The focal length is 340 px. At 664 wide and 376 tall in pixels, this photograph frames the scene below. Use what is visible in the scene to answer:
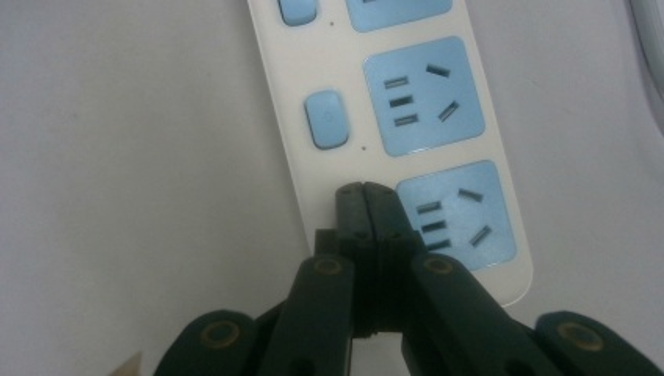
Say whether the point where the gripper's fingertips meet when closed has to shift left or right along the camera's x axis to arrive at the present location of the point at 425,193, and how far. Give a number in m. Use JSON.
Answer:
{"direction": "right", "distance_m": 0.021}

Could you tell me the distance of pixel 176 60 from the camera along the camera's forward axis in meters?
0.14

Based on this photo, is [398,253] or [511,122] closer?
[398,253]

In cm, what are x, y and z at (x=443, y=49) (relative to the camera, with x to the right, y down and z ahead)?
(3.7, -4.5, 11.1)

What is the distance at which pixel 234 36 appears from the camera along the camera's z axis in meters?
0.14

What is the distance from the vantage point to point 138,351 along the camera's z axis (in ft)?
0.44

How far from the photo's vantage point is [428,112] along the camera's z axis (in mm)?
110

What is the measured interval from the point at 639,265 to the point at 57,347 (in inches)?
9.43

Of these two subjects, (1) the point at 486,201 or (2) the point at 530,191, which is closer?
(1) the point at 486,201

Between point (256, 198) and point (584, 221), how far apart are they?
0.14 metres

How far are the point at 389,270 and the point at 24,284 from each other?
147 millimetres

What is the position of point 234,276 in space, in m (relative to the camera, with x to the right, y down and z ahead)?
(-0.039, 0.036, 0.136)

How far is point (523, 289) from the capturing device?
0.364ft

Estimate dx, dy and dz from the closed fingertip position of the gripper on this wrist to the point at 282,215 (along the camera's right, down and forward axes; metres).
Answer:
(-0.028, 0.005, 0.025)

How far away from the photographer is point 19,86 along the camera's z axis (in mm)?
134

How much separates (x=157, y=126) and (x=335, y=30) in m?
0.08

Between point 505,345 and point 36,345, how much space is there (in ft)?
0.55

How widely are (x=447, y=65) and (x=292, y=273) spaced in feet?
0.31

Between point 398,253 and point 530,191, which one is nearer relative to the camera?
point 398,253

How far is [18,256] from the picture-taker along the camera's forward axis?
0.13 metres

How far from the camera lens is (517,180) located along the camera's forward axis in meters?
0.14

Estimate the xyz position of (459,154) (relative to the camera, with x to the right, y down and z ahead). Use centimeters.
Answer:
(4.2, -1.1, 11.1)

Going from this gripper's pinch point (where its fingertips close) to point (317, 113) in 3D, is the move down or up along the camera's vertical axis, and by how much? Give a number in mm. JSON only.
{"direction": "up", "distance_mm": 30}

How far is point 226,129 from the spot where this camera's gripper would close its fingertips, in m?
0.06

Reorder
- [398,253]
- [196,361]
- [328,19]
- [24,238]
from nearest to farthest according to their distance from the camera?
[196,361] → [398,253] → [328,19] → [24,238]

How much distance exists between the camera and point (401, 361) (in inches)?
5.25

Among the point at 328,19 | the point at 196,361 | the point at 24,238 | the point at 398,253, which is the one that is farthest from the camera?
the point at 24,238
